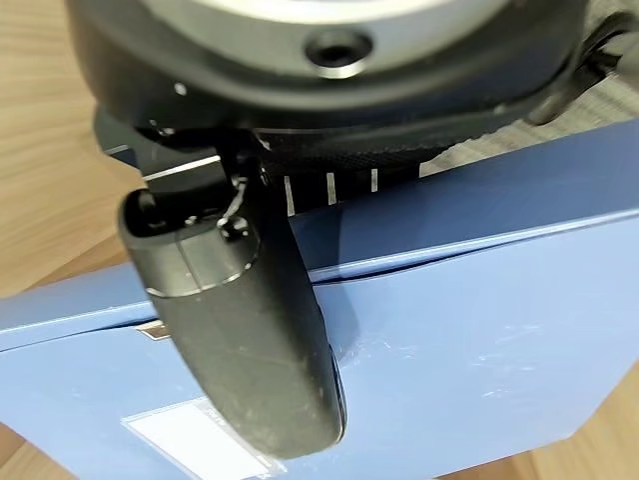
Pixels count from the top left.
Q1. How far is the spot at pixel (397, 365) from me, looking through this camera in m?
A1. It's 0.111 m away.

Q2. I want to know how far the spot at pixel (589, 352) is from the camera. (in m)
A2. Approximately 0.114 m.

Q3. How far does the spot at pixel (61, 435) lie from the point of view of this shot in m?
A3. Roughly 0.119 m.

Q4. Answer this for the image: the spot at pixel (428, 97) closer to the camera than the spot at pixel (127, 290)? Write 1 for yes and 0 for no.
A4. 1

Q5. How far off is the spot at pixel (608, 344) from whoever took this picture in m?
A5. Close to 0.111 m.

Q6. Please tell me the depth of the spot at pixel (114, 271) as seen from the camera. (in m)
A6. Roughly 0.092 m.

